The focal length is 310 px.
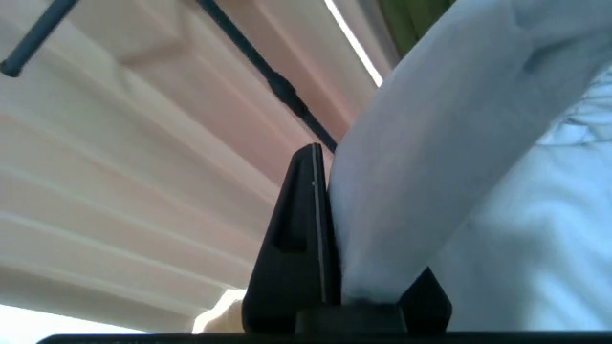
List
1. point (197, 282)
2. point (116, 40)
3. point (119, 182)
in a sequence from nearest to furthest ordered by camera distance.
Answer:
point (116, 40), point (119, 182), point (197, 282)

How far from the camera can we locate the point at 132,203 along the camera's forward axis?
79.8 centimetres

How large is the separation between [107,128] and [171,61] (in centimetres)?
20.6

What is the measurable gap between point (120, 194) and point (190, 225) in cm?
21.2

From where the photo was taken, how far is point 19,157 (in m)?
0.649

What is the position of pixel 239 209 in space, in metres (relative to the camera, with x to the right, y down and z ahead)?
(-0.191, 0.113, 0.917)

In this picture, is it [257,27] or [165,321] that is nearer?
[257,27]

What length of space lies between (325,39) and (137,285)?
1.034 meters

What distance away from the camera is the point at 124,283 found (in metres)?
1.065

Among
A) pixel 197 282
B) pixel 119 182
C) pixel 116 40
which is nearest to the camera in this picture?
pixel 116 40

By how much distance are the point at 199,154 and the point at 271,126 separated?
0.594 ft

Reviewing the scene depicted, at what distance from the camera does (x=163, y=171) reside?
29.57 inches

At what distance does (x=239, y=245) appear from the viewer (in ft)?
3.425

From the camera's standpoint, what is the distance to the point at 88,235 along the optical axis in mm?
861

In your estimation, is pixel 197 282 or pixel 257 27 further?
pixel 197 282

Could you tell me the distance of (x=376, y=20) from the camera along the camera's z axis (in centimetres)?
63.9

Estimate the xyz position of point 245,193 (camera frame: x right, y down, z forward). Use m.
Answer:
(-0.164, 0.061, 0.866)

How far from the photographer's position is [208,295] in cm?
125.3

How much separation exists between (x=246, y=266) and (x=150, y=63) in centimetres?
80.3

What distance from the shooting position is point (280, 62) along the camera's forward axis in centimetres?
63.7

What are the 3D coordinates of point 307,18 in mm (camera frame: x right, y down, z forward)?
(6, -283, 575)

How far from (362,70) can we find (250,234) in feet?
2.035
